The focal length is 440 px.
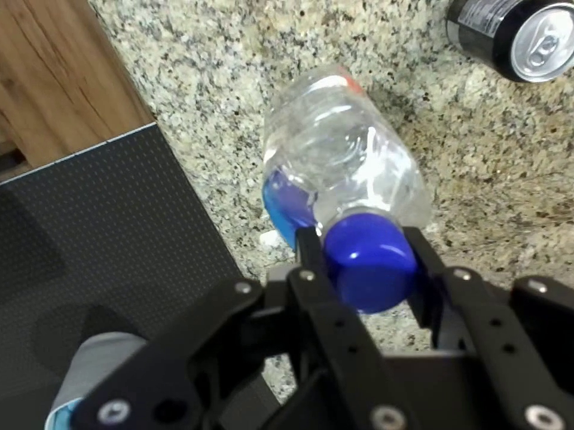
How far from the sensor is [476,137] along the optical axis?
490mm

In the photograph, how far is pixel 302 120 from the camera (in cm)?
20.4

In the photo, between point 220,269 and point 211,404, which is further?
point 220,269

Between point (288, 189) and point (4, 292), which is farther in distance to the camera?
point (4, 292)

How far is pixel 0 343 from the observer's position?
70.72 inches

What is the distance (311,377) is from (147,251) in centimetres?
159.1

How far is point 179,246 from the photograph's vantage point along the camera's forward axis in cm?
159.2

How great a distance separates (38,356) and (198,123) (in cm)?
183.1

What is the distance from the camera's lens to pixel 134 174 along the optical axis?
4.679ft

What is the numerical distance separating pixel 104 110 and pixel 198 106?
3.283ft

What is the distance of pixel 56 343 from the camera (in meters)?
1.820

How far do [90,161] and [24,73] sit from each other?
0.989 ft

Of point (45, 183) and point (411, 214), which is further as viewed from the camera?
point (45, 183)

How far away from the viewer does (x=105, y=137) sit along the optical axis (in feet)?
4.463

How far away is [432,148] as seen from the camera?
19.45 inches

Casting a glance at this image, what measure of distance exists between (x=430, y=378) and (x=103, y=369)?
1.825 m

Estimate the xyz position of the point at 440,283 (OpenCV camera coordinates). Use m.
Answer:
(0.045, 0.020, 0.128)

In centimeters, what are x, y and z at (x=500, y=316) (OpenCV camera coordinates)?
(4.9, 2.3, 10.2)

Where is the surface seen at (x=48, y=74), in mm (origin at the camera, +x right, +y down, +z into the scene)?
(-681, -400, 1245)

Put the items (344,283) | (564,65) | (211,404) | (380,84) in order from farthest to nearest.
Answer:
(380,84) > (564,65) > (344,283) > (211,404)

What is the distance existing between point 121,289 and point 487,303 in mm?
1740

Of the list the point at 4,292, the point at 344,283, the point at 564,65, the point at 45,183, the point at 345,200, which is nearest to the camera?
the point at 344,283

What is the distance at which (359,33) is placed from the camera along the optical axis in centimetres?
42.2
